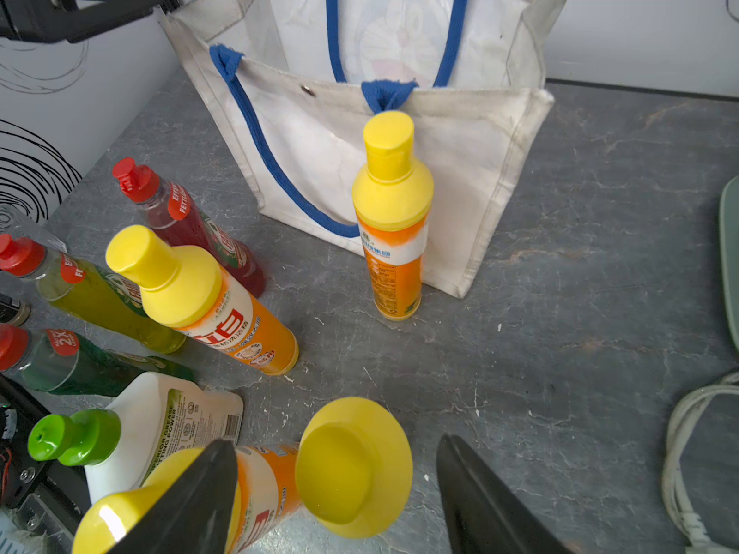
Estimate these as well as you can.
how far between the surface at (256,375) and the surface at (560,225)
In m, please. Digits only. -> 0.408
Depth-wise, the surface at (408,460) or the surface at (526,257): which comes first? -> surface at (408,460)
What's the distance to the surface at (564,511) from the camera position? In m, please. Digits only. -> 0.291
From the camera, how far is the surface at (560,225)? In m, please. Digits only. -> 0.406
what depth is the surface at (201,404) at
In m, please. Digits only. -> 0.267
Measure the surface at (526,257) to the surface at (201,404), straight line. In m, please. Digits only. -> 0.382
